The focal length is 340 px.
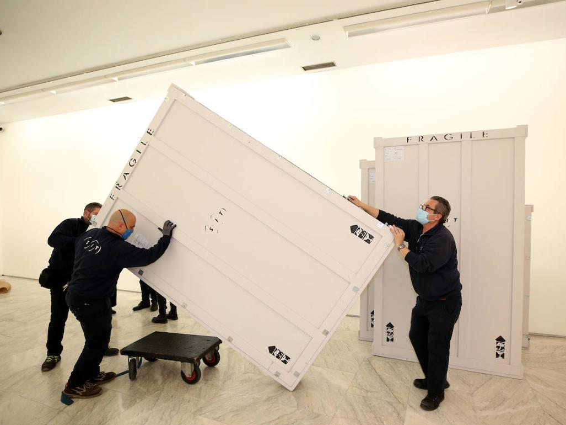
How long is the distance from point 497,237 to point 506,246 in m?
0.12

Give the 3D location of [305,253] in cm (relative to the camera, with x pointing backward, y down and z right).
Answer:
(-285, 34, 20)

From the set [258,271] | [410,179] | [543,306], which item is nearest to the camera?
[258,271]

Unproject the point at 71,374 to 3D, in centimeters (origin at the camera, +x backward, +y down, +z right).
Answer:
(-315, 144, -187)

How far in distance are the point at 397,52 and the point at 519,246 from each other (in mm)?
3022

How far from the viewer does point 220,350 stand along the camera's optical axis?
4.10 meters

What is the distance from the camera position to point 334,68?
17.2ft

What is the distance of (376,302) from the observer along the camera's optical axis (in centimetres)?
373

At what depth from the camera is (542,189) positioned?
4211 millimetres

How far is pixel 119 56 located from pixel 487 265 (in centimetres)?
550

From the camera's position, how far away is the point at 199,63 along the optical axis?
205 inches

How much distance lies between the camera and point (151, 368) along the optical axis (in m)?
3.67

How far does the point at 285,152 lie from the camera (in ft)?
18.8

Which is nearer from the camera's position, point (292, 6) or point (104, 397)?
point (104, 397)

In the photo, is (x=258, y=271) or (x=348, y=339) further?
(x=348, y=339)

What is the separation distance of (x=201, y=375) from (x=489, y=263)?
10.2 ft

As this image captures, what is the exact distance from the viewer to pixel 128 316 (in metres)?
5.58

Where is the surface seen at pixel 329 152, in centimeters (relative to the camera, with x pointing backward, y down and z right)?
(-541, -96, 75)

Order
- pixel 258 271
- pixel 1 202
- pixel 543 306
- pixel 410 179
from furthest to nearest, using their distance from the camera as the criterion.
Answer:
pixel 1 202 → pixel 543 306 → pixel 410 179 → pixel 258 271

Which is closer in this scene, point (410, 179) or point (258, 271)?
point (258, 271)

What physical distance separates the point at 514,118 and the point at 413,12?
2.00m

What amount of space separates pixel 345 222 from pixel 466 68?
3.40 metres

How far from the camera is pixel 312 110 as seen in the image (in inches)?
217
